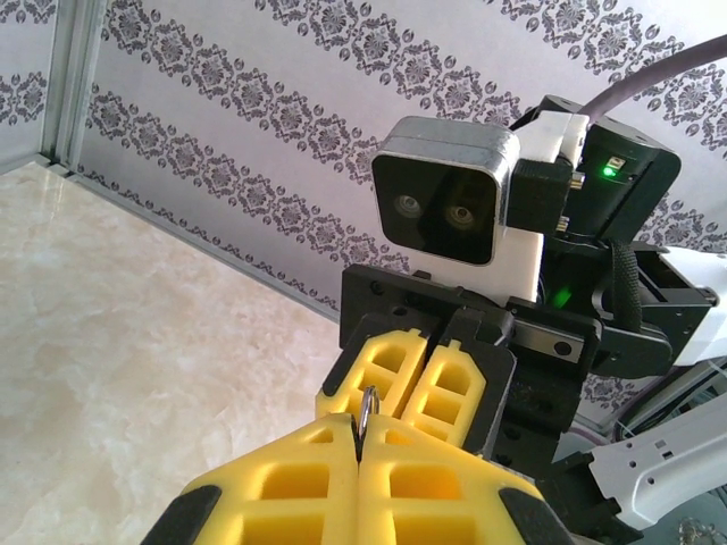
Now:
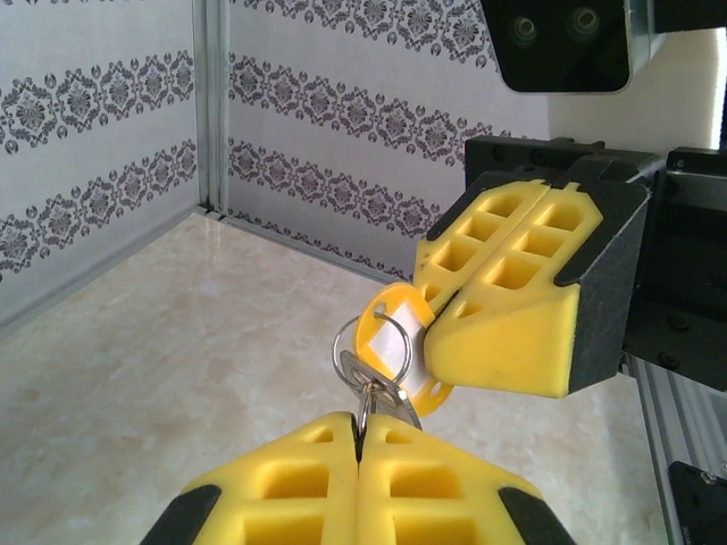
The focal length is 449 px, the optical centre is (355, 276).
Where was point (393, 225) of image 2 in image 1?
[270, 219]
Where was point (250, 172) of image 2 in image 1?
[114, 129]
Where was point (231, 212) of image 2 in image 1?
[81, 170]
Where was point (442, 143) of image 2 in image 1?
[334, 148]
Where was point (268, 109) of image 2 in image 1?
[149, 64]
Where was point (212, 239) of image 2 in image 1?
[55, 198]
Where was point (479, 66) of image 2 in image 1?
[383, 82]
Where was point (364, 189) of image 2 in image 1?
[245, 176]
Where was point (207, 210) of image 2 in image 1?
[50, 162]
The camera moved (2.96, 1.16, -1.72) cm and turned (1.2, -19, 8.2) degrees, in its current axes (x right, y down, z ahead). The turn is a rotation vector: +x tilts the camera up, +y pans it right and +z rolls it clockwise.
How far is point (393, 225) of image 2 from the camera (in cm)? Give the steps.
Same point in image 1: (270, 219)
Lens distortion: small
With the camera's turn undone = (270, 219) rotated by (-1.2, 19, -8.2) degrees = (413, 231)
Disparity in x = 413 - 393 = 20 px
Pixels from centre = 413 - 355 = 58 px
Depth = (focal length * move right - pixels from centre * move ahead) / disparity = (449 * 2.96 - 58 * (-1.72)) / 20 = (1329.04 - (-99.76)) / 20 = 1428.8 / 20 = 71.4 cm
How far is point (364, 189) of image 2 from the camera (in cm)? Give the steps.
Same point in image 1: (245, 176)
Lens distortion: small
With the camera's turn undone = (245, 176) rotated by (-1.2, 19, -8.2) degrees = (384, 194)
Disparity in x = 384 - 364 = 20 px
Pixels from centre = 384 - 355 = 29 px
Depth = (focal length * move right - pixels from centre * move ahead) / disparity = (449 * 2.96 - 29 * (-1.72)) / 20 = (1329.04 - (-49.88)) / 20 = 1378.92 / 20 = 68.9 cm
